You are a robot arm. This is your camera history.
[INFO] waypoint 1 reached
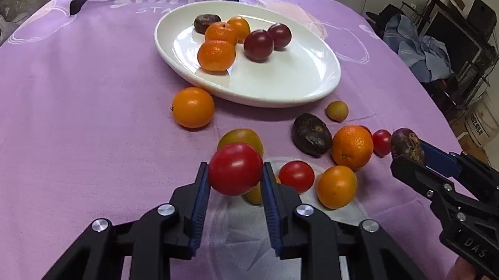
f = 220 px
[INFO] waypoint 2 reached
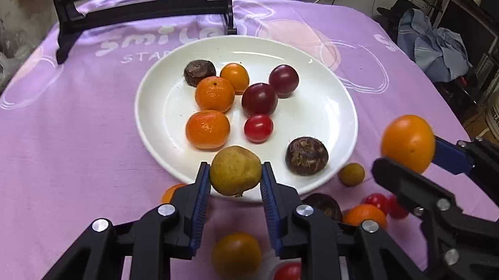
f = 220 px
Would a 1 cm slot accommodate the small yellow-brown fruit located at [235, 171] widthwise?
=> no
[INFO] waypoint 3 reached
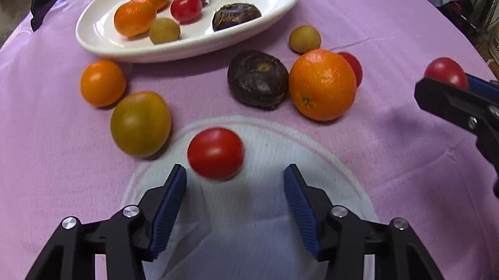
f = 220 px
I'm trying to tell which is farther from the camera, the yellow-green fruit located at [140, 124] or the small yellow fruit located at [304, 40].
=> small yellow fruit
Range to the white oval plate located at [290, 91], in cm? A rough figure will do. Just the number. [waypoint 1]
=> 26
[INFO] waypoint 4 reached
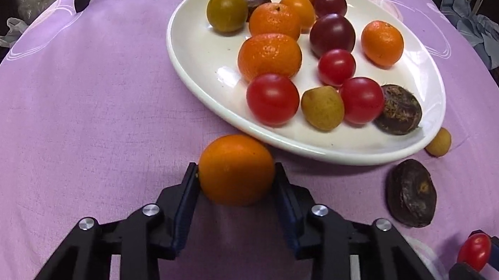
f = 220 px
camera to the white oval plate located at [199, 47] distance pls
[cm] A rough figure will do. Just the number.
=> 17
